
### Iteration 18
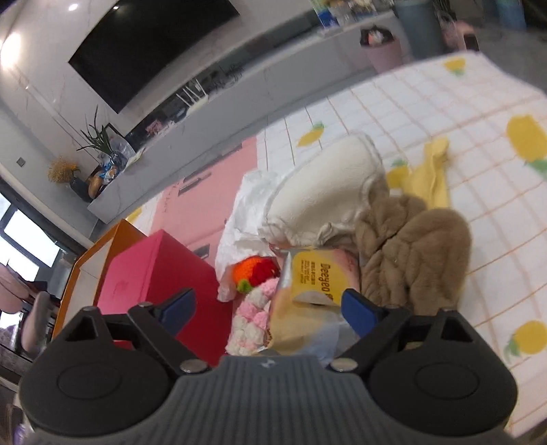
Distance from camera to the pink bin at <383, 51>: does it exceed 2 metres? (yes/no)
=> no

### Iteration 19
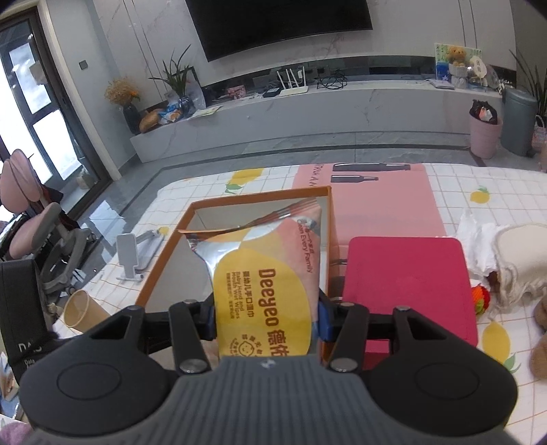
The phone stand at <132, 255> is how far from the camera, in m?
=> 0.454 metres
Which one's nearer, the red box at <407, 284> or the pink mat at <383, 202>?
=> the red box
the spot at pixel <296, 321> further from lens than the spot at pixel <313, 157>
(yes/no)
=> no
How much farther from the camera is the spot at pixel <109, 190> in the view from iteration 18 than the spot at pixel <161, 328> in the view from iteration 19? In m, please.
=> 1.897 metres
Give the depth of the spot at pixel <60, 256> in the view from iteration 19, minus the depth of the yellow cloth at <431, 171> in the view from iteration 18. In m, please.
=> 1.112 metres
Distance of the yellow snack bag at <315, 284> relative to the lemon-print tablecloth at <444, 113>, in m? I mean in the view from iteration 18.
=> 0.310 metres
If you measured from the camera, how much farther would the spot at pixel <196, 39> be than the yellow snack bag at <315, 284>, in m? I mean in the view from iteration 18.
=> 1.077 metres
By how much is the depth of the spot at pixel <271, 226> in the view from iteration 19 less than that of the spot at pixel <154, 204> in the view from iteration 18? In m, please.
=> 0.495 metres
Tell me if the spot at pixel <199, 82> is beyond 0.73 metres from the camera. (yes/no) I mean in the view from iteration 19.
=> yes
